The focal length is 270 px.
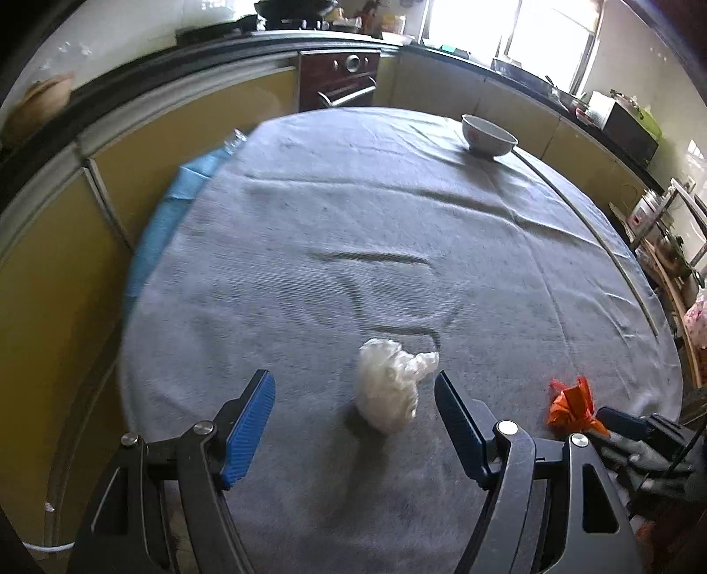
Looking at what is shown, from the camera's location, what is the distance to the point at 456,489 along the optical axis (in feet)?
0.441

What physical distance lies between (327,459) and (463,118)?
543 millimetres

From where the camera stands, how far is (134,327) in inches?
6.33

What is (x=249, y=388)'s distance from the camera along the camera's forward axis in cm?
9.9

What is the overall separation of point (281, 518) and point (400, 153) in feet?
1.421

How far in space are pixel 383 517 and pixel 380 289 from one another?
0.163 meters

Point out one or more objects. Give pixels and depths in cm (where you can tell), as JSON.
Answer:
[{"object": "stove", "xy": [293, 25]}, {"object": "bright window", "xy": [508, 30]}, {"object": "clear plastic bottle", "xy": [233, 141]}, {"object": "grey cloth-covered round table", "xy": [353, 211], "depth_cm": 26.2}, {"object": "dark kitchen counter", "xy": [525, 90]}]

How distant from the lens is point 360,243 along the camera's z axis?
237 mm

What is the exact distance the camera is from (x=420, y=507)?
127 millimetres

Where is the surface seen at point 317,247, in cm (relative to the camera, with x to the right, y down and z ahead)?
(-3.0, -4.8, 22.8)

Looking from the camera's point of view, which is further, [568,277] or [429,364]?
[568,277]

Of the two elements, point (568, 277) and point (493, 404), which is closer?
point (493, 404)

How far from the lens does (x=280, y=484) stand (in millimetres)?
128

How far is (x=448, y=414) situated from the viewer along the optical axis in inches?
3.77

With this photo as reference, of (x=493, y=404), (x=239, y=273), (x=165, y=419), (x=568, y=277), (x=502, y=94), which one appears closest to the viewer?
(x=165, y=419)

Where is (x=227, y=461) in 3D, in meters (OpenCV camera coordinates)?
(-0.037, 0.047, 0.064)

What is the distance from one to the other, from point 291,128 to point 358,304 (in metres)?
0.351

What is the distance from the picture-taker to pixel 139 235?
0.245m
